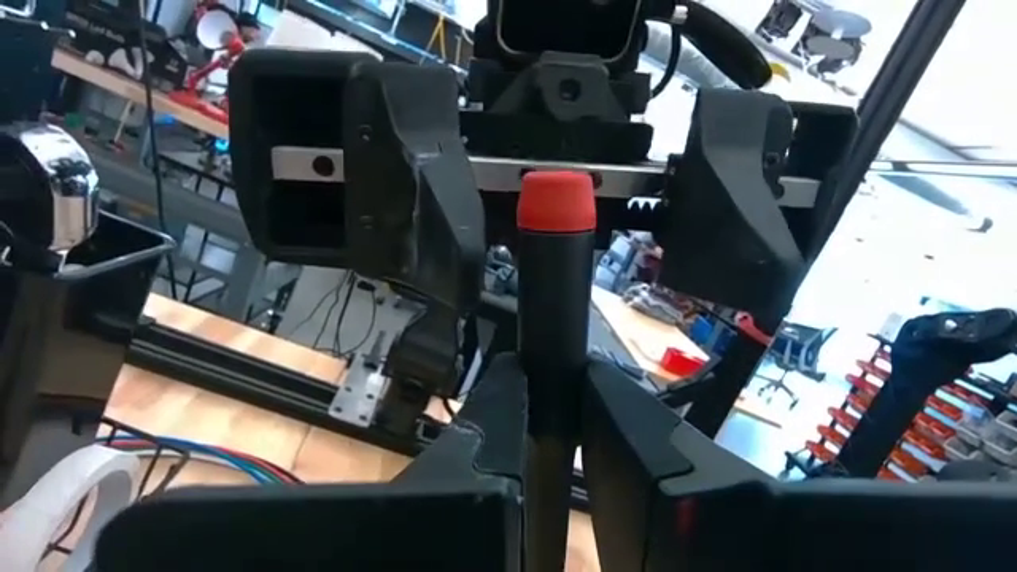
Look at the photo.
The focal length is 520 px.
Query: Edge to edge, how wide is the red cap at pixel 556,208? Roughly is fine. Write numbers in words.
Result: Thirteen millimetres.
